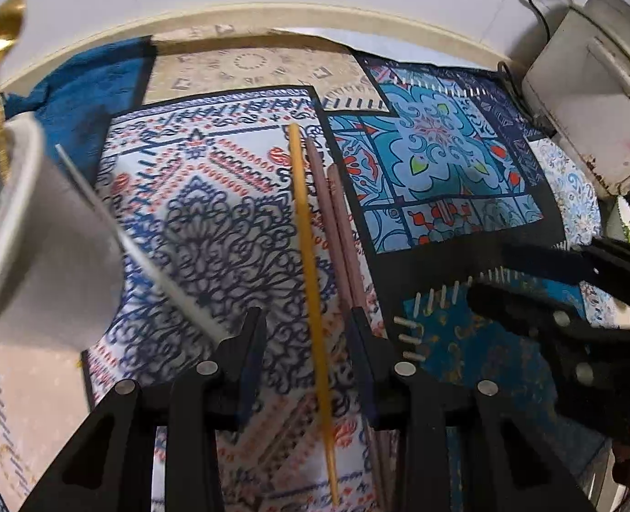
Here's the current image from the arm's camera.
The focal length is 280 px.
Q1. Quick one: depth of the yellow stick near (312,307) in centimetres? Digits only. Don't guess: give 'NOT_FOUND' if it isn't shown.
A1. 14.4

Q2. Does the gap between the lens and the patterned cloth near (225,207) exceed 8.6 cm? Don't guess: give 'NOT_FOUND' if it isn't shown.
A2. Yes

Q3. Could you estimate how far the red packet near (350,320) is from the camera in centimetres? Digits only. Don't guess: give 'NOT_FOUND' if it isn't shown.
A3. NOT_FOUND

Q4. Give the depth of the point at (235,43) relative to the camera. (Unit: centimetres) Digits only.
A4. 21.8

